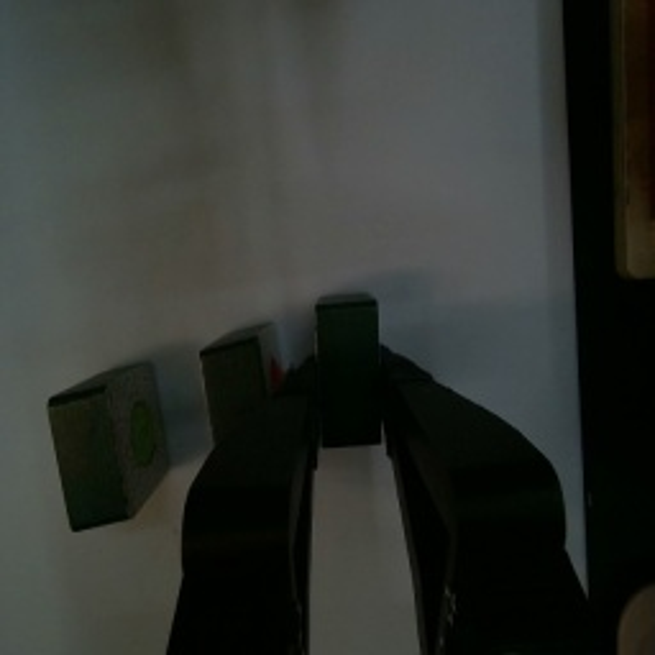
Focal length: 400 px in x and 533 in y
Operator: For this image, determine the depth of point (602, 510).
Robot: The camera sees point (602, 510) at a depth of 17.2 cm.
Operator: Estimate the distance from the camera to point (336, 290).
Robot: Looking through the camera, point (336, 290) is about 16.4 cm away.
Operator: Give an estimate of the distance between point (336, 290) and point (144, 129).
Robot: The real-world distance between point (336, 290) and point (144, 129) is approximately 9.1 cm.
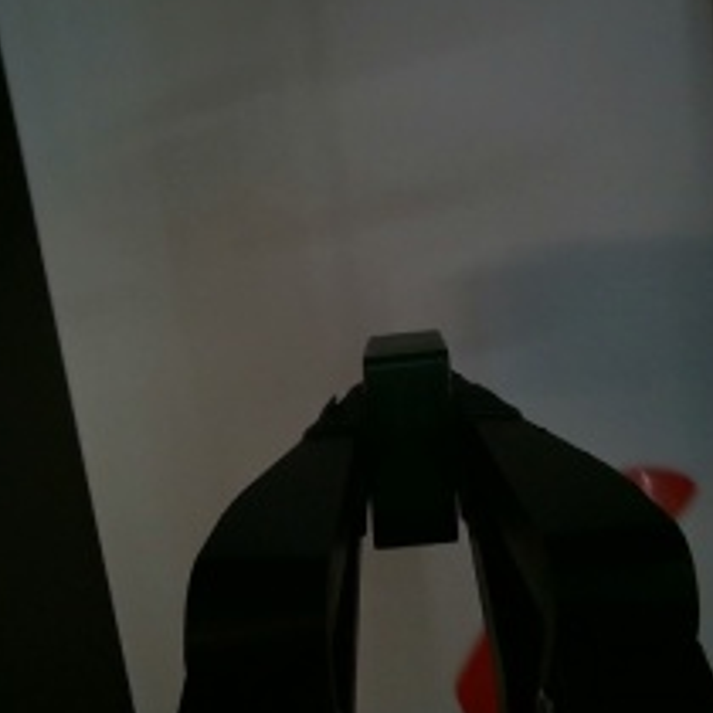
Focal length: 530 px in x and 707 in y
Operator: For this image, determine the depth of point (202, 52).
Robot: The camera sees point (202, 52) at a depth of 20.6 cm.
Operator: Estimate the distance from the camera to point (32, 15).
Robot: Looking through the camera, point (32, 15) is about 21.5 cm away.
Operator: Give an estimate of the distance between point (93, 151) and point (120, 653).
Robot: The real-world distance between point (93, 151) and point (120, 653) is approximately 16.5 cm.
